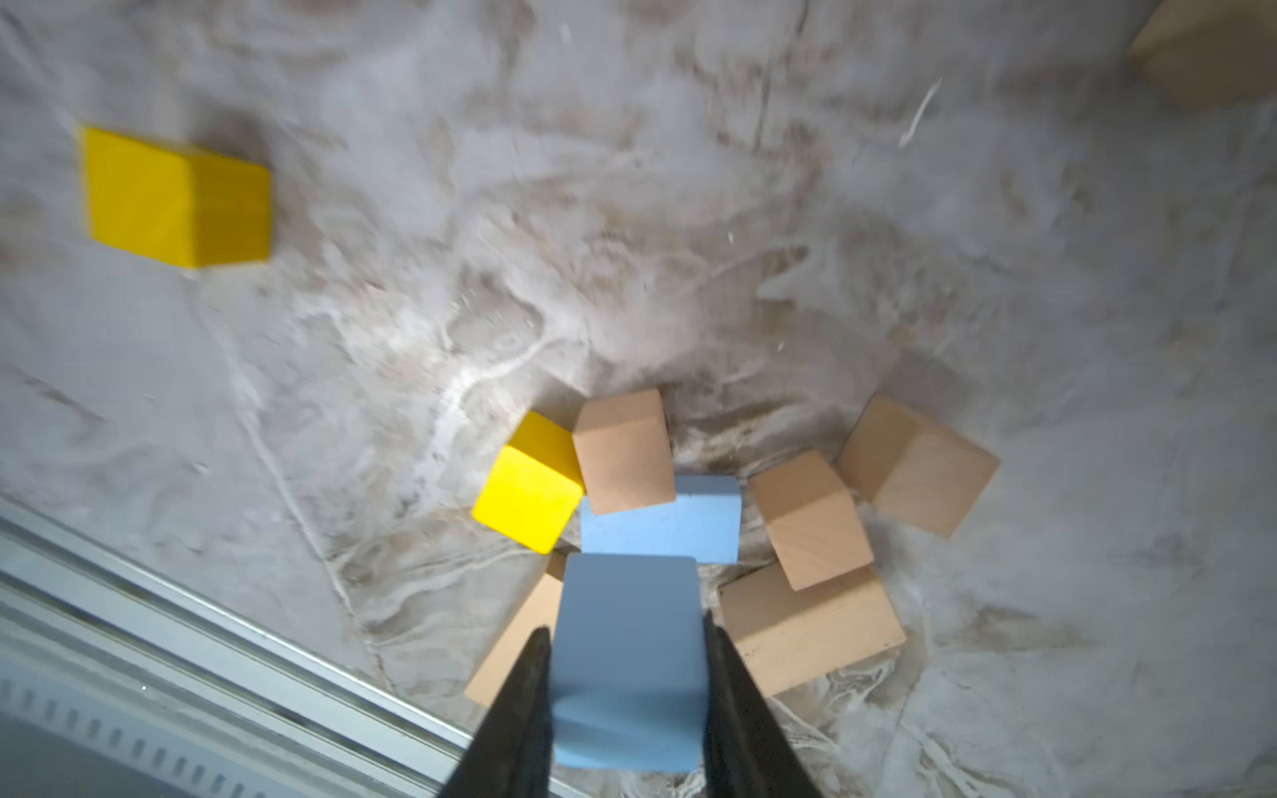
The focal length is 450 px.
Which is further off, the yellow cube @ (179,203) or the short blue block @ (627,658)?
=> the yellow cube
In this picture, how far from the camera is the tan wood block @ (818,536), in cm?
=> 15.0 centimetres
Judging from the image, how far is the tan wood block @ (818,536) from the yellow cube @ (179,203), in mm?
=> 213 millimetres
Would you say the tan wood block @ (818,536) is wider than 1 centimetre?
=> yes
